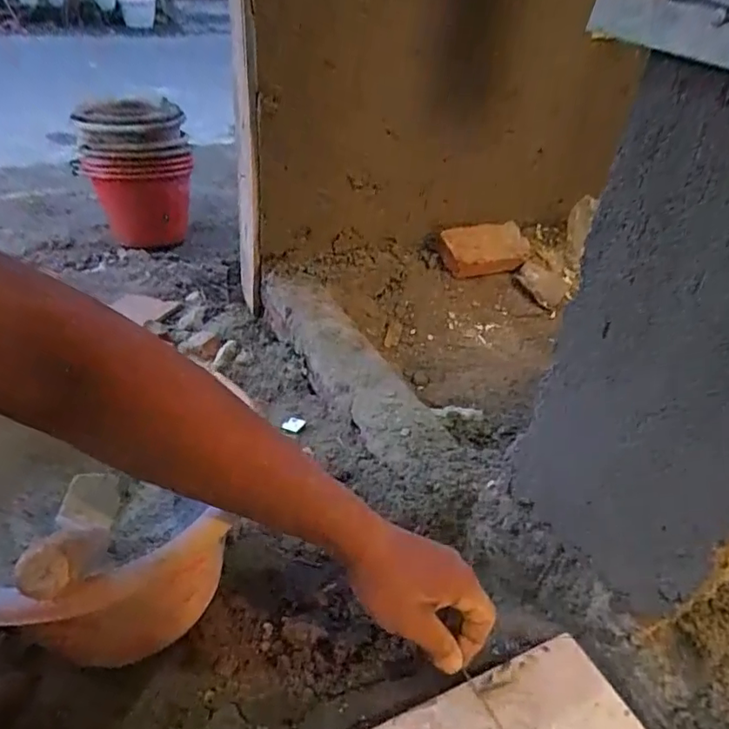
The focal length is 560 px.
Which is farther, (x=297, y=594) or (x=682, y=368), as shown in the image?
(x=297, y=594)

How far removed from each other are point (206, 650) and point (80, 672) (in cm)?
11.4

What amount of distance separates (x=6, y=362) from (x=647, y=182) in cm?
36.9

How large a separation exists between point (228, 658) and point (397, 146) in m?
0.736

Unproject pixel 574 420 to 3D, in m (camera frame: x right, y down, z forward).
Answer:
(0.167, 0.045, 0.442)

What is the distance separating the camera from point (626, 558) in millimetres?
424

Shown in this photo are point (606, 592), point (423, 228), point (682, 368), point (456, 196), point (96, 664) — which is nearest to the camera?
point (682, 368)

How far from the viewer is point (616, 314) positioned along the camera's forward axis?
37.9 cm

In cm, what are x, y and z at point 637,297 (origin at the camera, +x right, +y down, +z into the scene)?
(17.9, -4.4, 36.5)

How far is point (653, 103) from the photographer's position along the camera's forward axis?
0.320m

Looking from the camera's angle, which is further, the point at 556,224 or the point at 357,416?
the point at 556,224

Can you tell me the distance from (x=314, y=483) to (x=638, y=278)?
0.251 m

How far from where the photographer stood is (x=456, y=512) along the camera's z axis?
60.7cm

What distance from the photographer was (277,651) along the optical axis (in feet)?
1.648

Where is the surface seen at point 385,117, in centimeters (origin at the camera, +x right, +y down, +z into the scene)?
(3.0, -35.1, 79.1)

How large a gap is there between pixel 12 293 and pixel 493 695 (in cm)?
41.6

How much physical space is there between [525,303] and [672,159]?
76.3 cm

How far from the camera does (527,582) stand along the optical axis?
53.1 cm

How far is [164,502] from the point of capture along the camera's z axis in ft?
1.858

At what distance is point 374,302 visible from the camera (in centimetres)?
101.4

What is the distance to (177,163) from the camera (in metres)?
1.360

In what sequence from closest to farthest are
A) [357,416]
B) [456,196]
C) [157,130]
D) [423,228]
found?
[357,416] < [456,196] < [423,228] < [157,130]

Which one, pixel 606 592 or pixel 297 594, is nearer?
pixel 606 592
